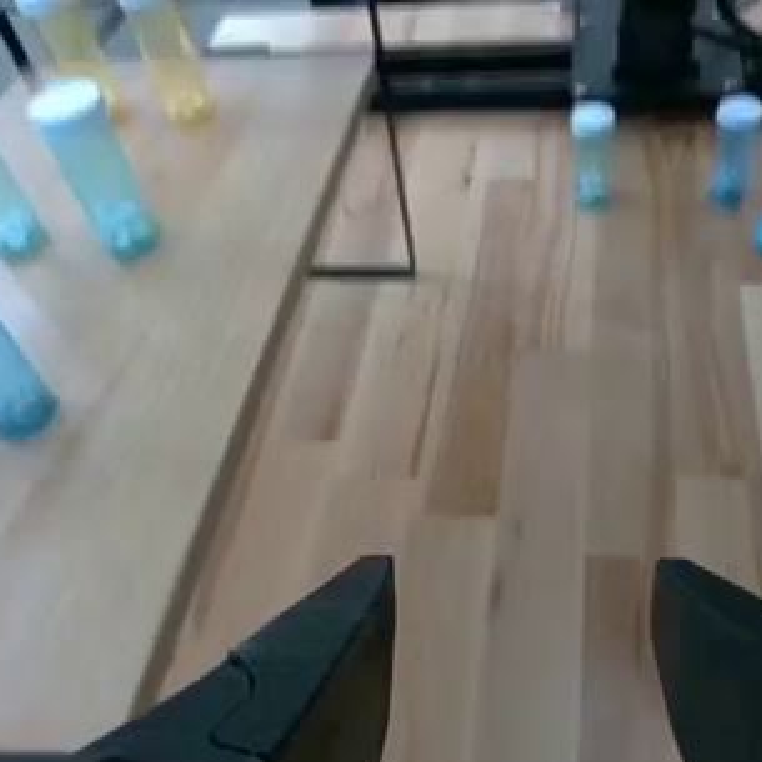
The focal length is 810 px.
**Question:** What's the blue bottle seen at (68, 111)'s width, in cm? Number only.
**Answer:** 2.3

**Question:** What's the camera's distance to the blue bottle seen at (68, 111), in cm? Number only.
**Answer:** 28.0

